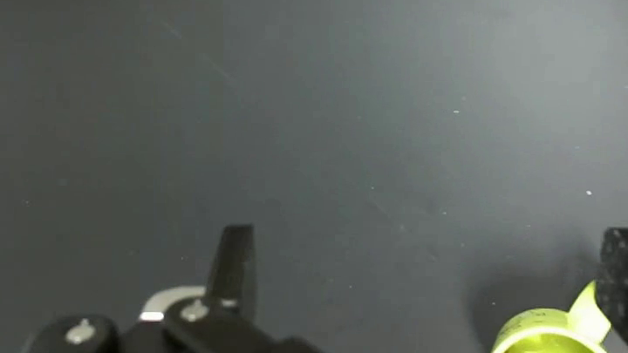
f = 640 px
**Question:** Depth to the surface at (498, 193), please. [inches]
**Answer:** 20.6 in.

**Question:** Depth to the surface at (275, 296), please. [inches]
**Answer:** 23.0 in.

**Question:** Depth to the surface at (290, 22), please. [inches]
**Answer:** 23.2 in.

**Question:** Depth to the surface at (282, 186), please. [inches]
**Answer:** 23.1 in.

